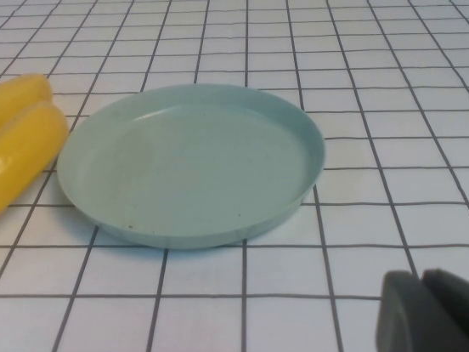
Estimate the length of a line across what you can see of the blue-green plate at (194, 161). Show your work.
Actual size ≈ 19.0 cm
Edge pixels: (58, 181), (324, 152)
Size in pixels = √((324 − 58)² + (181 − 152)²) = 268 px
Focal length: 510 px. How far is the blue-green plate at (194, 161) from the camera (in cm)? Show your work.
Depth = focal length × actual size ÷ size in pixels = 510 × 19.0 ÷ 268 = 36.2 cm
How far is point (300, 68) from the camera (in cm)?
51.7
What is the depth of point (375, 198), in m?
0.361
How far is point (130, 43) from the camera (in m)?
0.580
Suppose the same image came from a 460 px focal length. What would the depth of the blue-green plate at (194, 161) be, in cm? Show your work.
Depth = focal length × actual size ÷ size in pixels = 460 × 19.0 ÷ 268 = 32.6 cm
